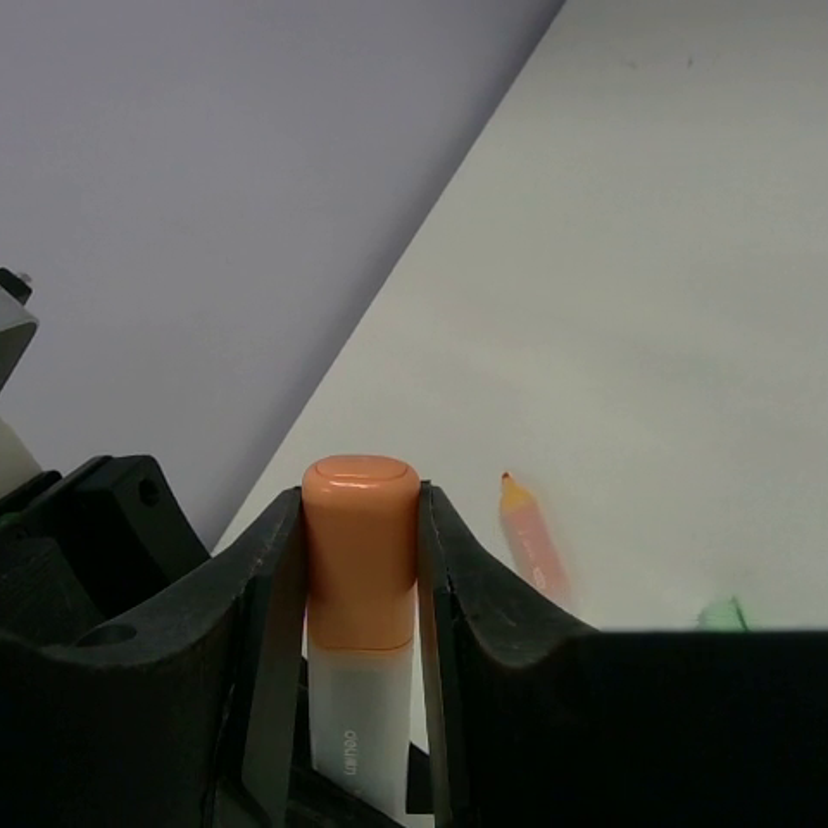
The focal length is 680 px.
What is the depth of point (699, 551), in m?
0.328
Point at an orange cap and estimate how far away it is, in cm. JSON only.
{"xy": [359, 499], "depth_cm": 13.3}
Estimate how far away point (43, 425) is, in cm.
53.1
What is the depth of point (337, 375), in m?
0.600
